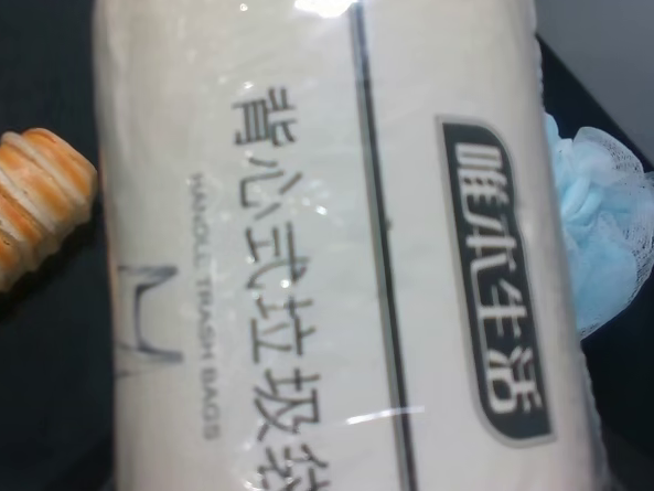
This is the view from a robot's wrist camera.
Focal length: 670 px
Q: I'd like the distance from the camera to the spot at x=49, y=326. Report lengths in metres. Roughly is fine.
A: 0.36 meters
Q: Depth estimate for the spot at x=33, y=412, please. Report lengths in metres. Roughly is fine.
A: 0.33 meters
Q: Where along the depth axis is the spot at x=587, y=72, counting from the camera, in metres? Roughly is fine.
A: 0.46 meters
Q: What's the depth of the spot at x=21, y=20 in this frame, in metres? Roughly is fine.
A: 0.44 meters
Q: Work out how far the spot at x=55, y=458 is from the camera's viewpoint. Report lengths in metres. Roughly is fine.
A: 0.33 meters
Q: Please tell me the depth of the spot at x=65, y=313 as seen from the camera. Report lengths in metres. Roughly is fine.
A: 0.36 meters
